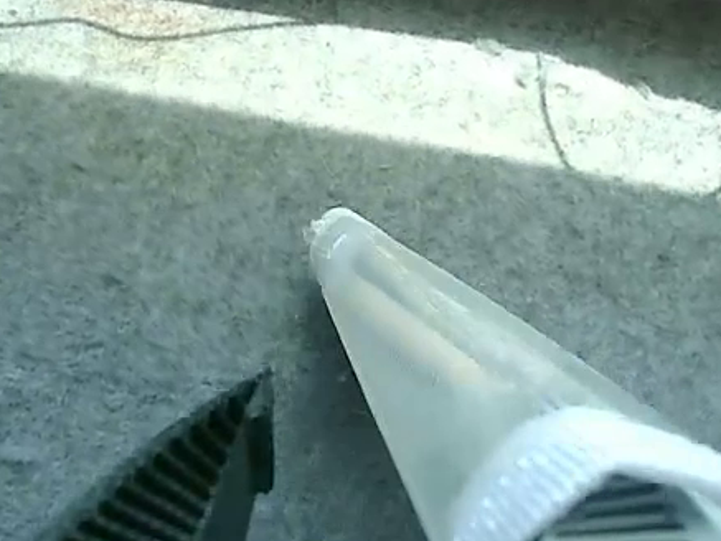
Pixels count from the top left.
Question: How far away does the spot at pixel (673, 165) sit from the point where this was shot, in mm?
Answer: Seen from the camera, the spot at pixel (673, 165) lies at a depth of 357 millimeters.

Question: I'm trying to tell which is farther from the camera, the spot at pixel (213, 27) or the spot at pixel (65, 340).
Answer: When the spot at pixel (213, 27) and the spot at pixel (65, 340) are compared by camera distance, the farther is the spot at pixel (213, 27).

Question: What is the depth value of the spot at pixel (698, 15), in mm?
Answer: The distance from the camera to the spot at pixel (698, 15) is 395 millimeters.

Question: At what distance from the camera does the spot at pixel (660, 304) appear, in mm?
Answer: From the viewpoint of this photo, the spot at pixel (660, 304) is 329 millimeters away.

